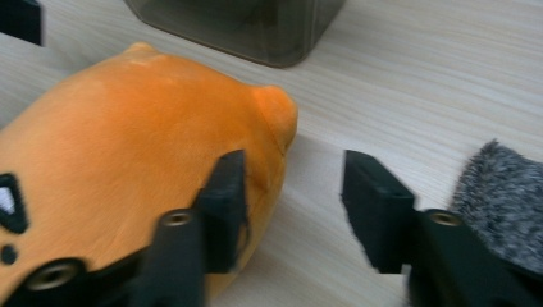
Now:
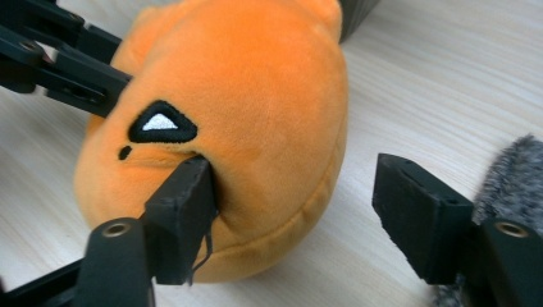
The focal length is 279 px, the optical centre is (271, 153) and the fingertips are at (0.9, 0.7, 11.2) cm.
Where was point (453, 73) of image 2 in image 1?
[416, 80]
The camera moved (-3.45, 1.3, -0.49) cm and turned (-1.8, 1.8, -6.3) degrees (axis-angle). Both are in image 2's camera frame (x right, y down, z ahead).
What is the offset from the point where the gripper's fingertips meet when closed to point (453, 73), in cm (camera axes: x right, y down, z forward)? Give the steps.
Match in image 1: (416, 80)
Lens distortion: small
Corrected for the turn = (416, 80) rotated by (1.8, -1.8, 6.3) degrees = (414, 88)
Disparity in x = 414 - 453 = -39 px
Pixels from centre = 414 - 271 = 143 px
Depth = (focal length × move right - pixels from centre × move ahead) / disparity = (279 × (-3.45) - 143 × (-0.49)) / (-39) = (-962.55 - (-70.07)) / (-39) = -892.48 / (-39) = 22.9 cm
Right of the camera ≈ 15.2 cm
Down from the camera ≈ -6.6 cm
From the fingertips = (right, down, depth) - fingertips = (15.2, -6.6, 22.9) - (0.9, 0.7, 11.2) = (14.3, -7.3, 11.7) cm
Between the fingers? no
